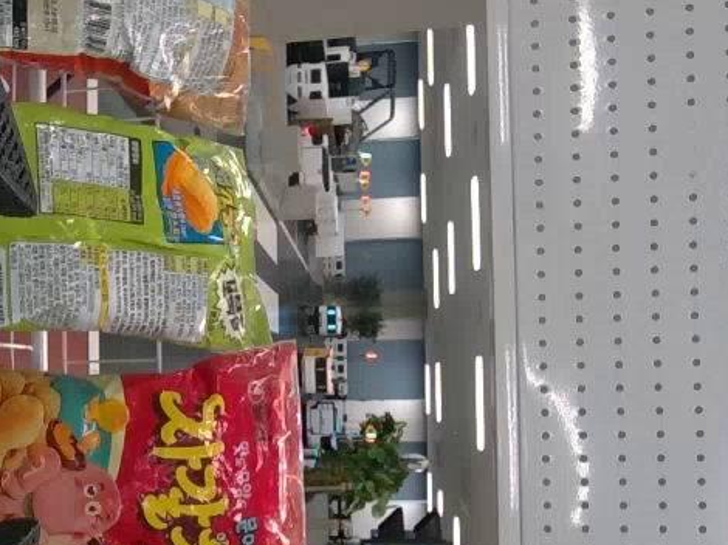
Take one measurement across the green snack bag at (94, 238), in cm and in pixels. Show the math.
True size ≈ 13.2 cm
Edges: (91, 116), (97, 328)
Size in the image = √((97 − 91)² + (328 − 116)²) = 212 px
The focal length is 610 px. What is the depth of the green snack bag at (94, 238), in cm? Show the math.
Distance from the camera = focal length × true size / size in the image = 610 × 13.2 / 212 = 38.0 cm
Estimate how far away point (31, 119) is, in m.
0.360
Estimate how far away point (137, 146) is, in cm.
39.2
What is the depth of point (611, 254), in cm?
42.0
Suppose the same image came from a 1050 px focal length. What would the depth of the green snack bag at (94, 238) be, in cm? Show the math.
Distance from the camera = focal length × true size / size in the image = 1050 × 13.2 / 212 = 65.4 cm
